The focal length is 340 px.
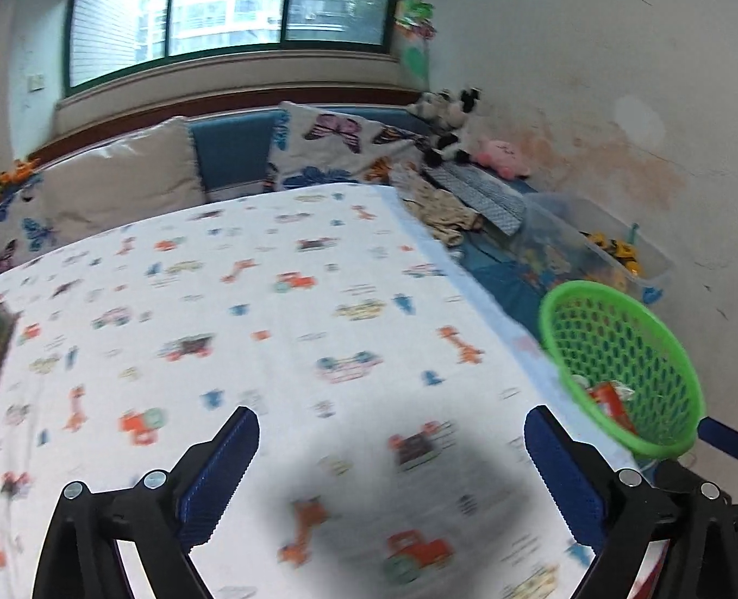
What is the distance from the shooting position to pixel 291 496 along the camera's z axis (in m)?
0.189

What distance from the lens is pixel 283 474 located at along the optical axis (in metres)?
0.200

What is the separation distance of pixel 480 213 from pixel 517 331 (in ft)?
2.873

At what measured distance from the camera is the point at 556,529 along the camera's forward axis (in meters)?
0.169

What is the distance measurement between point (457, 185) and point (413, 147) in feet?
0.781

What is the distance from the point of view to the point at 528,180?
1.143 m

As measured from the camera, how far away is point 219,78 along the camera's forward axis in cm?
137.4

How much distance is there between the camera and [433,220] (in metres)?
1.101

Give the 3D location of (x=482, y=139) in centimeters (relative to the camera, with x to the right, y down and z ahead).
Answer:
(44.1, -64.3, 116.9)

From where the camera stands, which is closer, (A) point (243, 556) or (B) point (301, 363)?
(A) point (243, 556)

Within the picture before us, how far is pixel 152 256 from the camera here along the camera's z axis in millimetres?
388

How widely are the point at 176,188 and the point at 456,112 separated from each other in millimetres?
1086

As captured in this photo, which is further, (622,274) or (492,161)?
(492,161)

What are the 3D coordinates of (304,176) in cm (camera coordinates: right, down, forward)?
(-22.8, -43.0, 110.6)

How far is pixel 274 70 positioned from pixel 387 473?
1953 mm

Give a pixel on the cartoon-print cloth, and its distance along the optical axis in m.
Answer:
(260,327), 0.305 m

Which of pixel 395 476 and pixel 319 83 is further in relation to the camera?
pixel 319 83

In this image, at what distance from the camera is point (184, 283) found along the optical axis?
0.347 m
